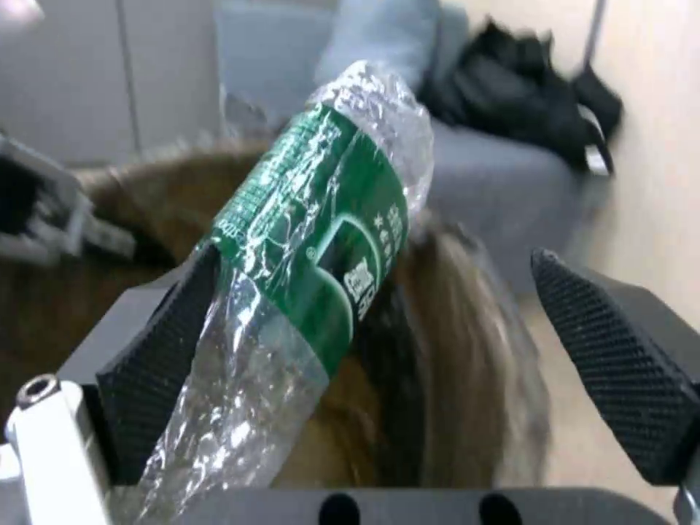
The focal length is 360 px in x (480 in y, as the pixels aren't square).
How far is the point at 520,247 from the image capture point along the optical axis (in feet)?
2.51

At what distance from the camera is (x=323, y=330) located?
0.13 m

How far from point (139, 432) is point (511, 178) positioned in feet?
2.41

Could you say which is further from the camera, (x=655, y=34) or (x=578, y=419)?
(x=655, y=34)

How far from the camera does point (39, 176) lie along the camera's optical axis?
6.94 inches

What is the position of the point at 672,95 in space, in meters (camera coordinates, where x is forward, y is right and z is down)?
(0.790, 0.713, -0.287)

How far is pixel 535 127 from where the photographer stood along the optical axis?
2.713 feet

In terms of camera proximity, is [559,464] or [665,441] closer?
[665,441]

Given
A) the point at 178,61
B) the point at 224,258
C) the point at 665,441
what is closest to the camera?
the point at 665,441

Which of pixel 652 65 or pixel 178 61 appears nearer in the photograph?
pixel 652 65

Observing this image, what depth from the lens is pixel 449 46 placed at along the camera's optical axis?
1.22 m

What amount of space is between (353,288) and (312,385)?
3.2 centimetres

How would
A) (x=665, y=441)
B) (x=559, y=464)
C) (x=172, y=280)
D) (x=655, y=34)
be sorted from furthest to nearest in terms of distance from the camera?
(x=655, y=34) > (x=559, y=464) > (x=172, y=280) > (x=665, y=441)

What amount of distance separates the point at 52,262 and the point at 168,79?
1.73 metres

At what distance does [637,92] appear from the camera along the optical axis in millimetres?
843

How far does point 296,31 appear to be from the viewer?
64.59 inches

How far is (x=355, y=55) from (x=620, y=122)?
33.12 inches

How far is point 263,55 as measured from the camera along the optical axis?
62.80 inches

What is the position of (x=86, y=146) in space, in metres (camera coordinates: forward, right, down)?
(1.592, -1.198, -0.405)

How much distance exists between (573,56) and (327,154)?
1092 millimetres

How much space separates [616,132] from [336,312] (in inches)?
41.03

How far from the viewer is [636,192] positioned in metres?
0.87

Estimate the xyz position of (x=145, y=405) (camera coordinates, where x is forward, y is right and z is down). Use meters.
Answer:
(0.083, -0.048, 0.024)
